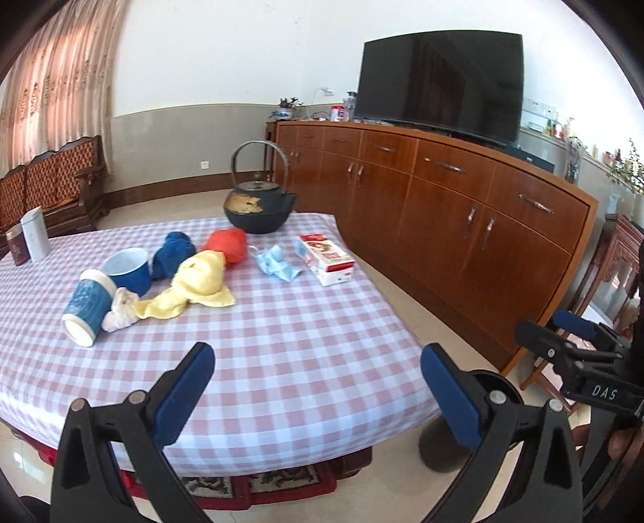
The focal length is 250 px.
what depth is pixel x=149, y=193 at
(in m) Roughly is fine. 2.1
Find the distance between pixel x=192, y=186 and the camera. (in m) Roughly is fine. 2.3
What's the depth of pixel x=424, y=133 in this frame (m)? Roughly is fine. 0.8
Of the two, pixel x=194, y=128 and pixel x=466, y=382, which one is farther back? pixel x=194, y=128
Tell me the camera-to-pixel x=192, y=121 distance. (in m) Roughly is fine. 1.9
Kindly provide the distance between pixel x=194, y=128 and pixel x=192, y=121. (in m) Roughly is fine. 0.1
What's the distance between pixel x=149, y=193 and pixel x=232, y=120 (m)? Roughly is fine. 1.2
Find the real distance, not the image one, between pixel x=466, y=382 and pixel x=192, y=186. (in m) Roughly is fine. 2.8
